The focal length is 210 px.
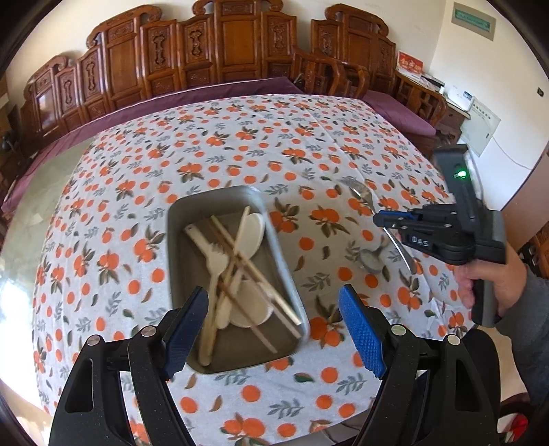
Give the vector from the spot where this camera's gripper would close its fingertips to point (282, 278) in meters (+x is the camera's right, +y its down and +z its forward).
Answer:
(0.010, 0.017, 0.108)

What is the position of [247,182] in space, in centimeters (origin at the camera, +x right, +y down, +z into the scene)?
(-4.5, -8.6, 34.8)

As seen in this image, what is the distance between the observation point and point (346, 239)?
11.71 inches

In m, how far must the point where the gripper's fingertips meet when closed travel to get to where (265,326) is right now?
0.119

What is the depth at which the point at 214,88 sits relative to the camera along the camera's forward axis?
908mm

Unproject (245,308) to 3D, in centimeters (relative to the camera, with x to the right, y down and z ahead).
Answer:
(-3.1, 8.0, 21.2)

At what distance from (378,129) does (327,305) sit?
1.801 ft

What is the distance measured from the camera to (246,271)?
242 millimetres

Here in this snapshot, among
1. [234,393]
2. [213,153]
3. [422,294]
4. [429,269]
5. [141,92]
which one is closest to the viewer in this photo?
[234,393]

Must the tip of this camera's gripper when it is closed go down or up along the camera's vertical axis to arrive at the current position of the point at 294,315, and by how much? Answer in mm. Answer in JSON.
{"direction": "down", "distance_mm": 46}

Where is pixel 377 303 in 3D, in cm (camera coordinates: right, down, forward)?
(13.6, 9.3, 24.4)

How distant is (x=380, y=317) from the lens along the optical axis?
85 millimetres

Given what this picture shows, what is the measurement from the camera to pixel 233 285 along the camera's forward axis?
0.758 feet

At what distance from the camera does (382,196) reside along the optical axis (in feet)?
1.169

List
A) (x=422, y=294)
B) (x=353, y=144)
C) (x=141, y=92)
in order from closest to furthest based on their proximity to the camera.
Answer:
1. (x=422, y=294)
2. (x=353, y=144)
3. (x=141, y=92)

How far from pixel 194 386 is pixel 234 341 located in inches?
2.98

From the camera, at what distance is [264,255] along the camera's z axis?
0.892 ft

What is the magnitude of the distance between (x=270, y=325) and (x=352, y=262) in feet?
0.460

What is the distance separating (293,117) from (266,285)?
0.460 meters

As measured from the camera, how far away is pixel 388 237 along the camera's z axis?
304 mm

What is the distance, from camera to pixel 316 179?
0.364m

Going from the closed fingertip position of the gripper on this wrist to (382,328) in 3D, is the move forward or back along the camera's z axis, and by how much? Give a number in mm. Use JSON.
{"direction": "back", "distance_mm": 52}

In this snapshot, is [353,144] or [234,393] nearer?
[234,393]

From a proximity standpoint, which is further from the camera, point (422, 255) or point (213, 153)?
point (213, 153)

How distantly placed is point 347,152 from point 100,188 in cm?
54.8

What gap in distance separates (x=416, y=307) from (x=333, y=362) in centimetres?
14.8

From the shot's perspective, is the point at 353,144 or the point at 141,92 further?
the point at 141,92
